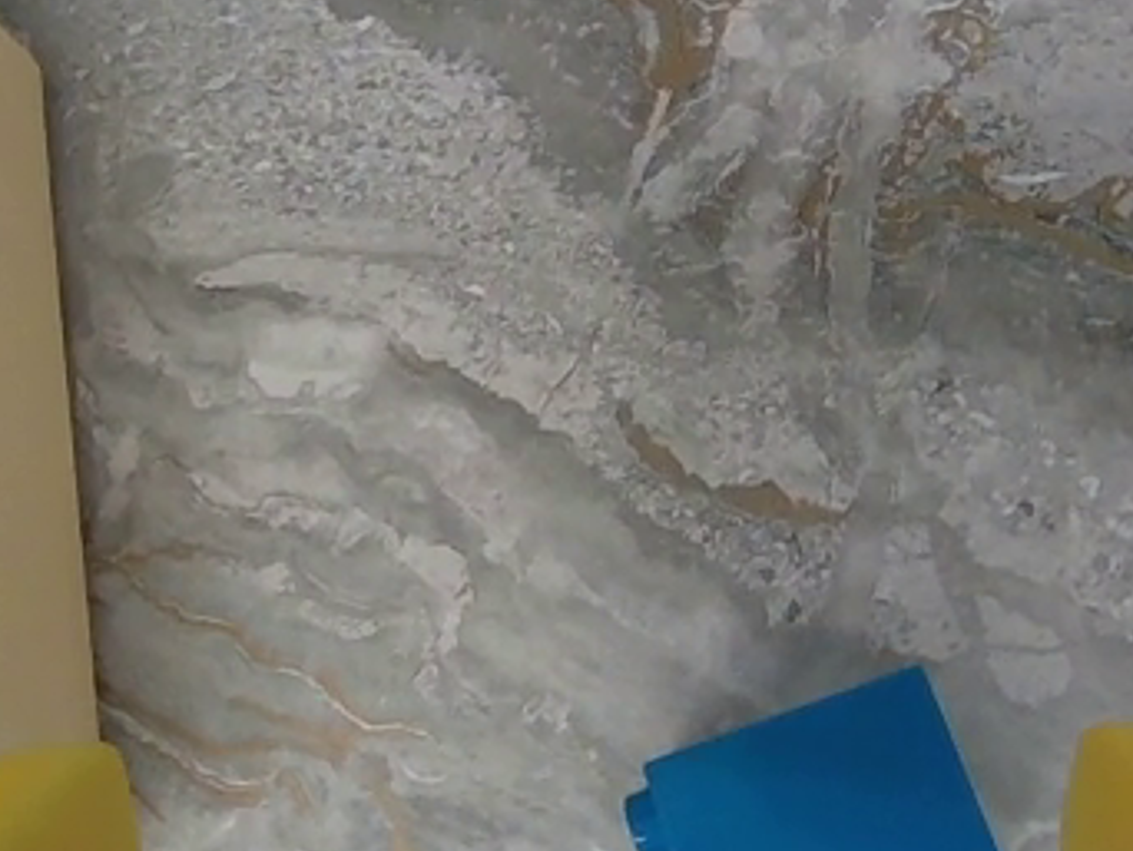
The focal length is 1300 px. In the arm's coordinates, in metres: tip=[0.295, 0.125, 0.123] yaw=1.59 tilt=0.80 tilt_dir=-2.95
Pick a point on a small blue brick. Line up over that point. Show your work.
Small blue brick: pixel (829, 842)
Where the gripper would land: (707, 779)
Error right in the picture ≈ 0.015 m
Error up in the picture ≈ -0.007 m
Picture right, in the arm's axes = (cos(yaw), sin(yaw)) = (cos(1.59), sin(1.59)) = (-0.019, 1.000)
Picture up, in the arm's axes = (-sin(yaw), cos(yaw)) = (-1.000, -0.019)
Move = error right × picture right + error up × picture up = 0.015 × (-0.019, 1.000) + (-0.007) × (-1.000, -0.019) = (0.007, 0.015) m
New position = tip + move = (0.295, 0.125) + (0.007, 0.015) = (0.302, 0.140) m
Length of the move = √(0.007² + 0.015²) = 0.017 m
Already lined up (within 0.02 m)? 0.017 < 0.02, so yes
